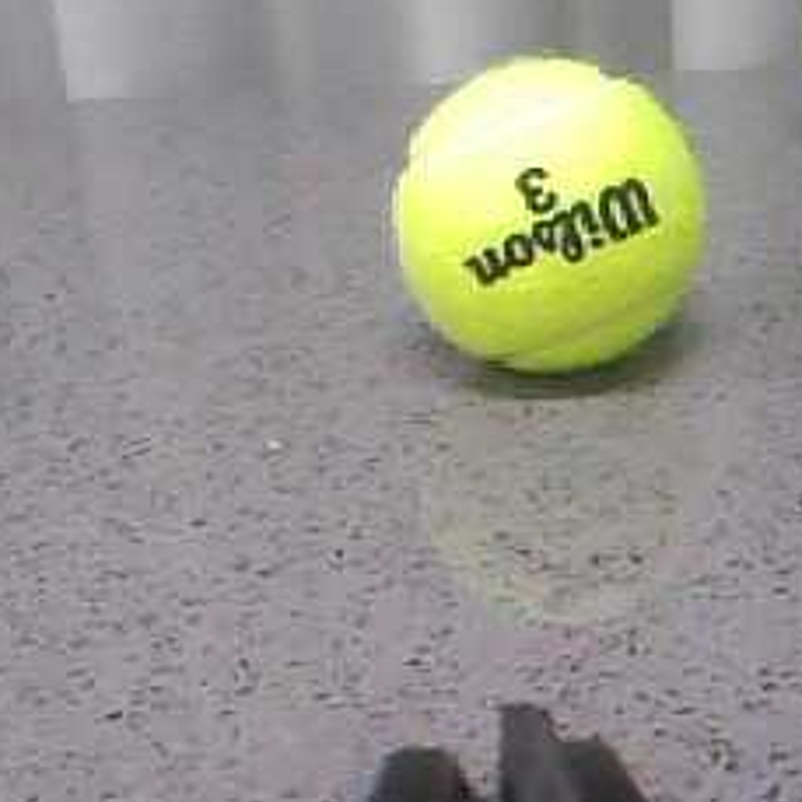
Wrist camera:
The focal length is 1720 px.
Tell me the width of the tennis ball located at 551,187 in the real world. Report lengths in centimeters. 6.4 cm
Give the depth of the tennis ball located at 551,187 relative to the camera. Report lengths in centimeters. 33.3 cm
